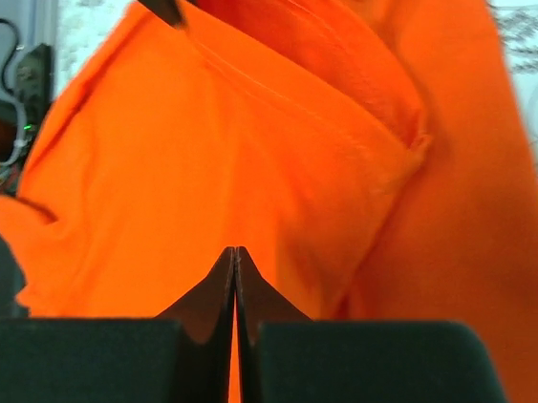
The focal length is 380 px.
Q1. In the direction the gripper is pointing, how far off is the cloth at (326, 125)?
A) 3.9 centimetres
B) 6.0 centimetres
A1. B

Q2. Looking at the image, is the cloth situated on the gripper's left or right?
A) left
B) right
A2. B

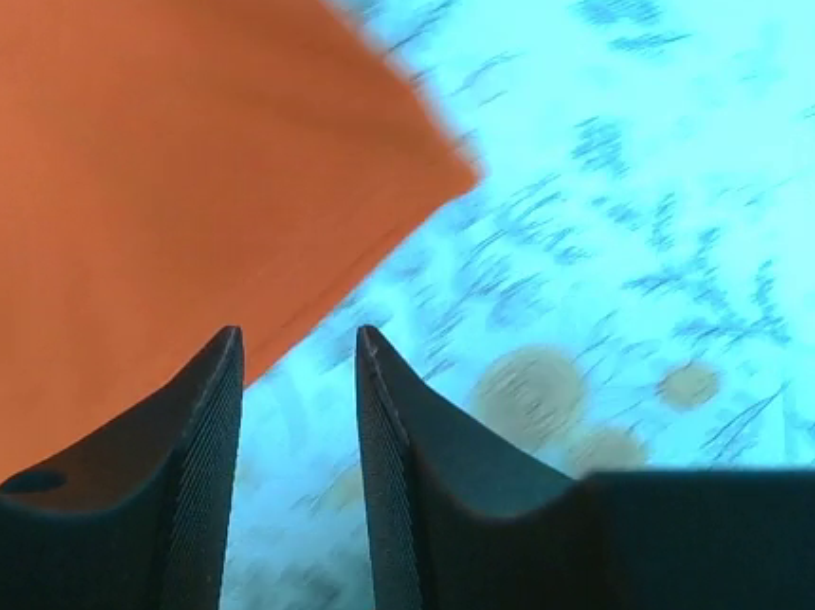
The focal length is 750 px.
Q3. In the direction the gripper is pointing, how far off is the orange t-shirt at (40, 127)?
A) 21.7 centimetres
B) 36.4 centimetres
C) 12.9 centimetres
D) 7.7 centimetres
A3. D

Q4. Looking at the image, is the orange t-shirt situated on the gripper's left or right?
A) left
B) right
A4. A

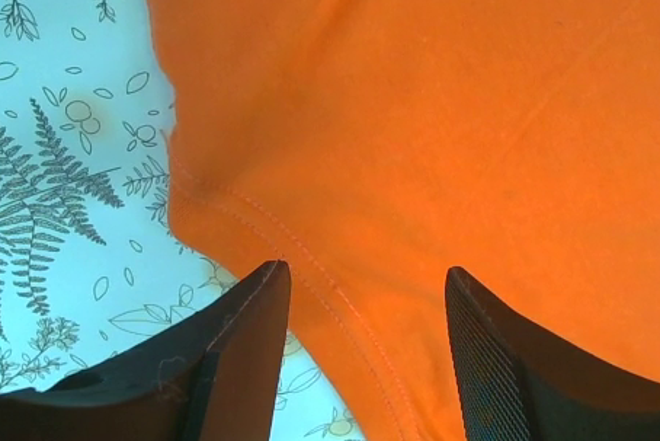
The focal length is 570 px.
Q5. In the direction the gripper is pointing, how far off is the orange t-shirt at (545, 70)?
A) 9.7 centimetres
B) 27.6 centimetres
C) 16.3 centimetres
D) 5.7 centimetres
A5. A

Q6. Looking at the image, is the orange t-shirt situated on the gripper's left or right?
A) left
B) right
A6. B

